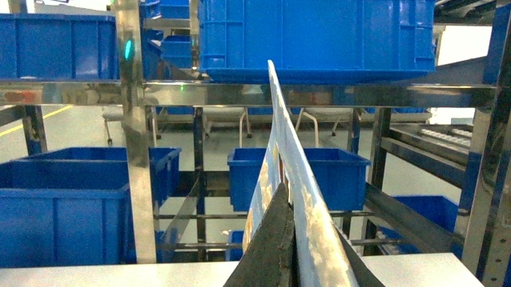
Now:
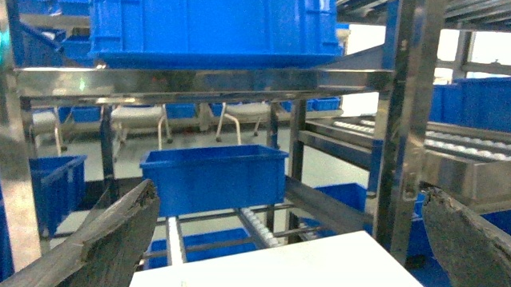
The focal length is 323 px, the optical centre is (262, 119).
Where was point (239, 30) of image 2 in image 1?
[331, 47]
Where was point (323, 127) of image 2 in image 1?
[409, 136]
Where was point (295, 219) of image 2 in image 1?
[373, 227]
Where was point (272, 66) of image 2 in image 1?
[362, 81]
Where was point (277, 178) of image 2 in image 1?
[357, 185]
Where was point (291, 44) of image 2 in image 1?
[382, 60]
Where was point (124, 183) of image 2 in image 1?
[211, 175]
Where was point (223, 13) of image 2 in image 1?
[317, 31]
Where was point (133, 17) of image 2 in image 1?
[236, 37]
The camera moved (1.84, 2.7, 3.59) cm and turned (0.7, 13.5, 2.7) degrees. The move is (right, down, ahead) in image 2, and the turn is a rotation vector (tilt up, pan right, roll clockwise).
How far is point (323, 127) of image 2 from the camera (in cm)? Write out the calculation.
Same point in image 1: (409, 136)
Lens distortion: small
With the camera's turn undone = (409, 136) rotated by (-0.7, -13.5, -2.7) degrees = (325, 134)
Parallax in y = 134 - 127 = 7 px, too small to triangulate
Depth by eye ≈ 120.0 cm
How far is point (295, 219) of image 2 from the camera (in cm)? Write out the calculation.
Same point in image 1: (373, 227)
Lens distortion: small
With the camera's turn undone = (373, 227) rotated by (-0.7, -13.5, -2.7) degrees = (298, 222)
Parallax in x = 298 - 295 = 3 px, too small to triangulate
Depth by eye ≈ 145.6 cm
